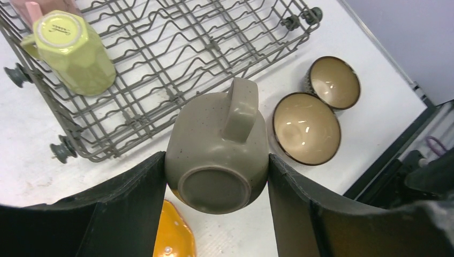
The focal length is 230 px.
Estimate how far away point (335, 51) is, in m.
0.54
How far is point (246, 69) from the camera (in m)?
0.43
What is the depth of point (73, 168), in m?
0.35
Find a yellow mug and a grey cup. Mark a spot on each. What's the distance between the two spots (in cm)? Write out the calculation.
Yellow mug: pixel (63, 43), depth ≈ 28.3 cm
Grey cup: pixel (216, 155), depth ≈ 11.6 cm
Offset in the image plane ≈ 23.0 cm
Depth offset = 28.3 - 11.6 = 16.7 cm
Straight-line distance = sqrt(offset in the image plane^2 + depth offset^2) = sqrt(23.0^2 + 16.7^2) = 28.4 cm
